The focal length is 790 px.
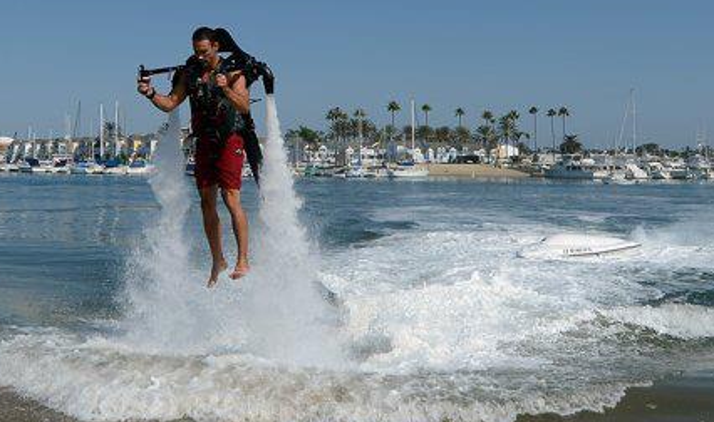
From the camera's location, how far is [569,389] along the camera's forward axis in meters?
7.35

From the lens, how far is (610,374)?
319 inches

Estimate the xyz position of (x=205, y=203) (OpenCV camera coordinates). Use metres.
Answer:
(-1.54, -0.08, 8.25)

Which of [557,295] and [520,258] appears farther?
[520,258]

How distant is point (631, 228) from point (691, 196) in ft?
156

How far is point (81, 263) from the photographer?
60.9 ft

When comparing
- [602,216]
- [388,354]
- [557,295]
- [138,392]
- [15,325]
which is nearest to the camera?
[138,392]

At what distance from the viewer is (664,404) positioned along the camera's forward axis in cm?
707

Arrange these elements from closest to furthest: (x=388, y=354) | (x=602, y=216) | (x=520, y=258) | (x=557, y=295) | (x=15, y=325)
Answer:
(x=388, y=354) < (x=15, y=325) < (x=557, y=295) < (x=520, y=258) < (x=602, y=216)

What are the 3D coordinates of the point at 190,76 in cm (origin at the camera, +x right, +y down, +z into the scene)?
(-168, -137, 814)

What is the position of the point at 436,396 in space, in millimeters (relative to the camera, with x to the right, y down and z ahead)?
(688, 1592, 6820)

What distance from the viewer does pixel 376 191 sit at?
79327 millimetres

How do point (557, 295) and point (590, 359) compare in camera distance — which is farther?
point (557, 295)

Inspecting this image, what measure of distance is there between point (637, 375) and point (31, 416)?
18.6ft

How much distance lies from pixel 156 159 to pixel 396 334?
3.44 metres

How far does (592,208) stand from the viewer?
48916mm

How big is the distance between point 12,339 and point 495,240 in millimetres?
14819

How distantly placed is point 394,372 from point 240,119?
295 cm

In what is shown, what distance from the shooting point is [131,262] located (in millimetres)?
18561

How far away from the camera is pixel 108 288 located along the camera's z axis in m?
14.5

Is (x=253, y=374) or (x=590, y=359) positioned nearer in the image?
(x=253, y=374)

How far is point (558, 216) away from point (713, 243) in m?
13.9

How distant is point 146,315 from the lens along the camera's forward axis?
10200 mm
